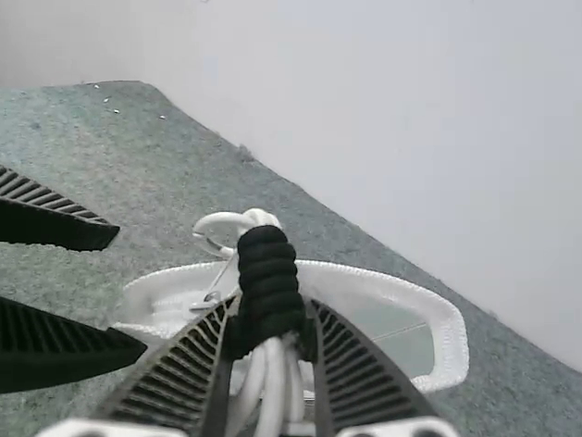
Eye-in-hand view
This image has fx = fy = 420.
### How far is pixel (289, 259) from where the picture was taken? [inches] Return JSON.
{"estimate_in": 5}

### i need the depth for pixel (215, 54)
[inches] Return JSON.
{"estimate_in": 24}

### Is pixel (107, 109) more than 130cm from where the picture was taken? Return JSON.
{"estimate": false}

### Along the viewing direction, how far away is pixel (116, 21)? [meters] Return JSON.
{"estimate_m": 0.72}

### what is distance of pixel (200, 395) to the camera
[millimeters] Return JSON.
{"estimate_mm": 87}

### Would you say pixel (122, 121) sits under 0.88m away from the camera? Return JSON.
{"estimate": true}

